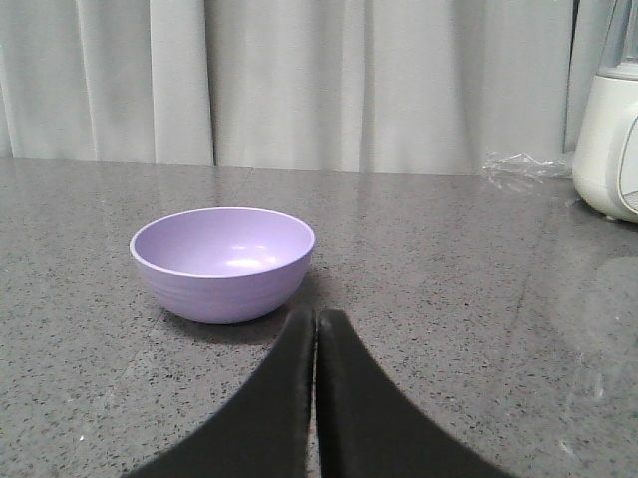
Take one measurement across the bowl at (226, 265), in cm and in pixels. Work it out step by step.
Real span ≈ 11.4 cm
Opposite edges: (137, 265), (308, 265)
Apparent span = 308 - 137 = 171 px
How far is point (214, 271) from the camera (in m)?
0.409
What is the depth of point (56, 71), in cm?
76.8
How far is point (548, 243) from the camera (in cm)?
53.0
